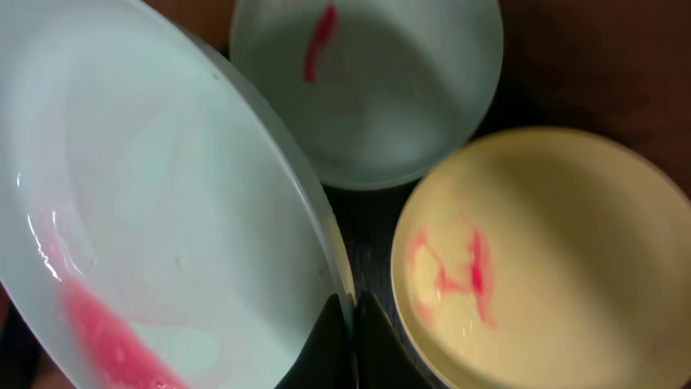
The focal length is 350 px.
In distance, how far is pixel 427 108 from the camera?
259 mm

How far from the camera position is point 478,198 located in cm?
25.5

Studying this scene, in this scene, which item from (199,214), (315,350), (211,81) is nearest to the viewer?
(315,350)

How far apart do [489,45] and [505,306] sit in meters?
0.186

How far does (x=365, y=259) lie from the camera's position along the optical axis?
0.261 metres

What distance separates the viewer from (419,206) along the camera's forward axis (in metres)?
0.258

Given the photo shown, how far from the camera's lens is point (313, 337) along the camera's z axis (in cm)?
6.9

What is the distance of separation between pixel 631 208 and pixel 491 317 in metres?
0.120

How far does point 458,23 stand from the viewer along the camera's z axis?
0.257 metres

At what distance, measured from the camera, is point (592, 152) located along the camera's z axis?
0.240 metres

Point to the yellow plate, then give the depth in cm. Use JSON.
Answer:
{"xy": [540, 269], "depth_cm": 24.9}

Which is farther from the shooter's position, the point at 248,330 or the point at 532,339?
the point at 532,339

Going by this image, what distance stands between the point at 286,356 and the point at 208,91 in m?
0.084

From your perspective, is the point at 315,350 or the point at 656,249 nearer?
the point at 315,350

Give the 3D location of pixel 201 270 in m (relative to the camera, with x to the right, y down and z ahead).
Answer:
(-0.049, 0.027, 0.121)

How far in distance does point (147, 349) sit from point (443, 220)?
198 mm

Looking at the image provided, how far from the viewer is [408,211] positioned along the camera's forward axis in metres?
0.256

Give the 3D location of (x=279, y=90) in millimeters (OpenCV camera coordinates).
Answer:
(-48, -78, 267)
